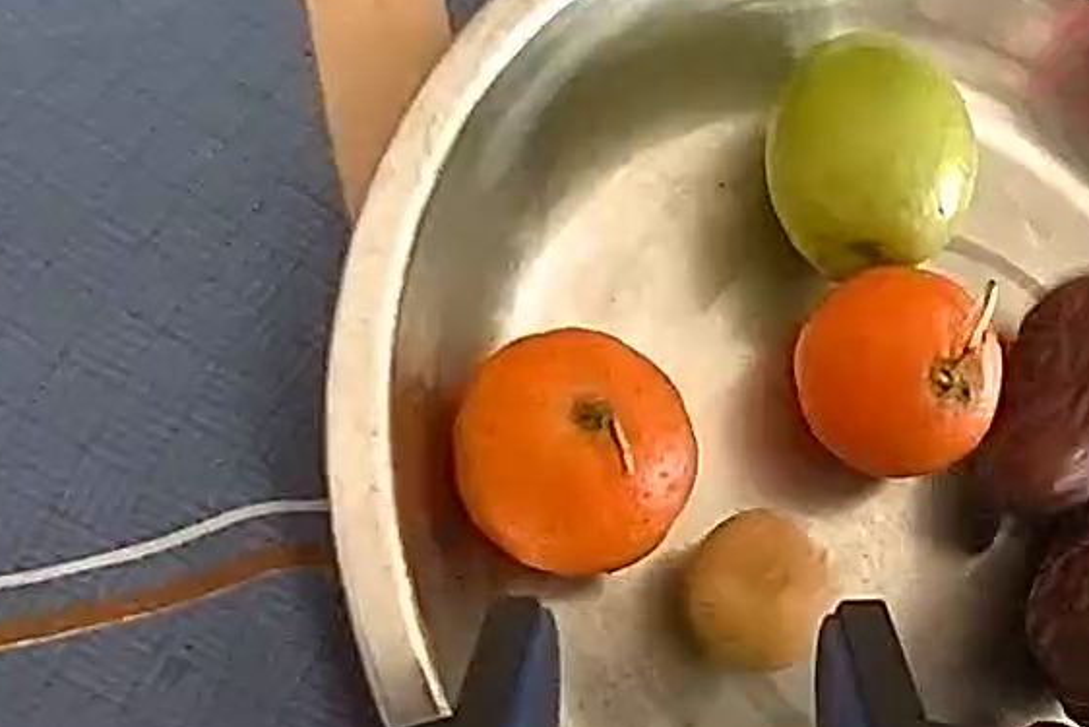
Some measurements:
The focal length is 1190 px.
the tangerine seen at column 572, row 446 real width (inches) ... 1.4
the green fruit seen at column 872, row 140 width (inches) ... 1.5
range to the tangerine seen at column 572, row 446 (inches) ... 6.4
